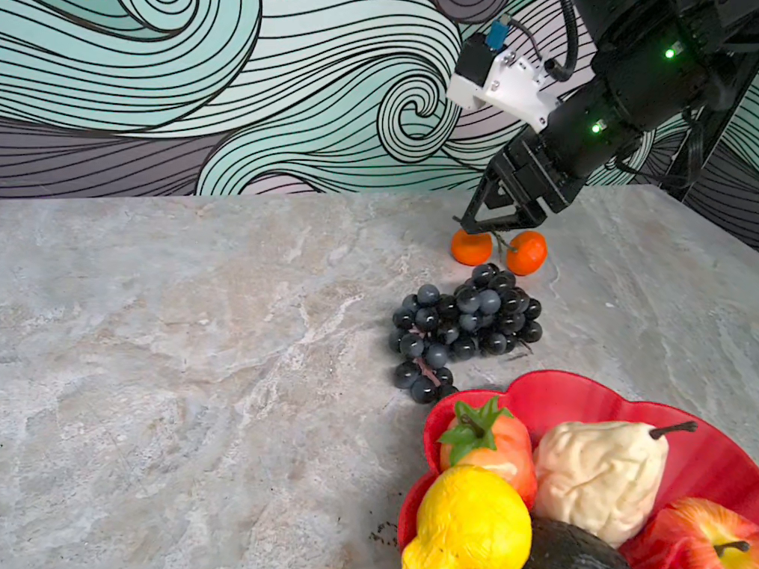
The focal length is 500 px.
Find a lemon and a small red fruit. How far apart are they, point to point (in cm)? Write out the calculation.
Lemon: at (469, 549), depth ≈ 22.1 cm
Small red fruit: at (709, 564), depth ≈ 24.1 cm
Gap across the image ≈ 12.1 cm
Depth gap = 24.1 - 22.1 = 2.0 cm
Distance = sqrt(gap across the image^2 + depth gap^2) = sqrt(12.1^2 + 2.0^2) = 12.3 cm
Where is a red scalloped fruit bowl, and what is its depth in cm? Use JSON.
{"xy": [714, 471], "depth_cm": 32.4}
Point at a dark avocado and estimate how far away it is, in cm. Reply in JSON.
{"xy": [569, 555], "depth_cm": 24.7}
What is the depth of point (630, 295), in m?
0.538
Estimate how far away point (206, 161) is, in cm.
58.3
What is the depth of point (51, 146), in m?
0.520
